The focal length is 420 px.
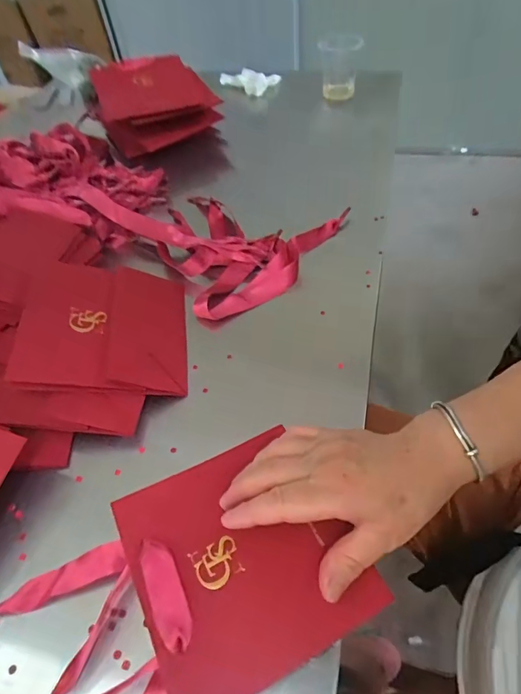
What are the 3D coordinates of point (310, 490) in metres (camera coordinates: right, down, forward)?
(0.031, 0.090, 0.266)

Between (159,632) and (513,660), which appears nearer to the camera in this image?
(159,632)

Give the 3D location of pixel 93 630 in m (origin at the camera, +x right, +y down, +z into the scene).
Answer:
(-0.106, 0.179, 0.268)

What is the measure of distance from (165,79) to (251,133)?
7.49 inches

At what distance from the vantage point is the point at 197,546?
282mm

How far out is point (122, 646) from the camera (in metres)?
0.26

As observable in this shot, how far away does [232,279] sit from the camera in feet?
1.51

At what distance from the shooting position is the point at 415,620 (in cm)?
90.3

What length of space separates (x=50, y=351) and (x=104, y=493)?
12.5 centimetres

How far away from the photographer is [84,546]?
1.045ft

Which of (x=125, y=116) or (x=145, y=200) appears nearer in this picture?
(x=145, y=200)

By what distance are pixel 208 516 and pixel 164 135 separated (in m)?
0.57

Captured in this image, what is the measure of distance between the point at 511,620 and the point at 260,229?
32.26 inches

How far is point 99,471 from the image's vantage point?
1.145ft

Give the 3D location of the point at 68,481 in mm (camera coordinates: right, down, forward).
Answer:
(-152, 107, 337)

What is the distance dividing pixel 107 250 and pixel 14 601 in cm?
36.6

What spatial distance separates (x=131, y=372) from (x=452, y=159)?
2293 mm

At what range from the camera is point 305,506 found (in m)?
0.26

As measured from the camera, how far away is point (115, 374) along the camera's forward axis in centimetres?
35.3

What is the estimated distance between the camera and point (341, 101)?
71.7 centimetres

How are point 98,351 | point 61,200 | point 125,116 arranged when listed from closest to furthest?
1. point 98,351
2. point 61,200
3. point 125,116

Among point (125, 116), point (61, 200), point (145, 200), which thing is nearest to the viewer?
point (61, 200)

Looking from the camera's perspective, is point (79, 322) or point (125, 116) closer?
point (79, 322)
